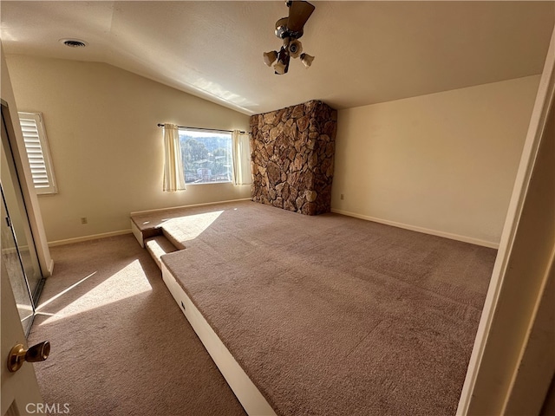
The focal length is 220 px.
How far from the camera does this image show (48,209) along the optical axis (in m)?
3.21

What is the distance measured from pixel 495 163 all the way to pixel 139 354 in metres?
4.14

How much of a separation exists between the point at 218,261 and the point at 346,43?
264 centimetres

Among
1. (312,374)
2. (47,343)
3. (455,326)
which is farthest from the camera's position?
(455,326)

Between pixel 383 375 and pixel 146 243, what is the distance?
325 cm

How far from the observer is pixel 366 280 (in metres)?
2.00

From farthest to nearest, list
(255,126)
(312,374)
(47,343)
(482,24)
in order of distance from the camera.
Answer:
(255,126)
(482,24)
(312,374)
(47,343)

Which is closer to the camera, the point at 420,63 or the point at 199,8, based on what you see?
the point at 199,8

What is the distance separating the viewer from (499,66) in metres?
2.29

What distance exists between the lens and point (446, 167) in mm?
3064

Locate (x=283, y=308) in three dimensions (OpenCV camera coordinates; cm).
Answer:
(4, 74, 163)

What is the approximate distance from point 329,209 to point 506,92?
290cm

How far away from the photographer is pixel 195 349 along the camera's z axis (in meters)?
1.58

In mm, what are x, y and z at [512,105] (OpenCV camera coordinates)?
(2697, -1182, 2518)

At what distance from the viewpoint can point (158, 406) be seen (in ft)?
4.01

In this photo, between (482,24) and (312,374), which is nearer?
(312,374)

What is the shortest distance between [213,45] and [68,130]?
2549 millimetres

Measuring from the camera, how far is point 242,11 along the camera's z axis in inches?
79.7

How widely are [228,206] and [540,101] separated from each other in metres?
4.70

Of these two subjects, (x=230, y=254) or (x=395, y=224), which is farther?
(x=395, y=224)

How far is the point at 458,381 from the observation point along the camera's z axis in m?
1.12

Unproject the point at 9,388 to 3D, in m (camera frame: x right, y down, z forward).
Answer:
(-0.62, 0.42, 0.51)

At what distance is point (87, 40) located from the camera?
269 cm
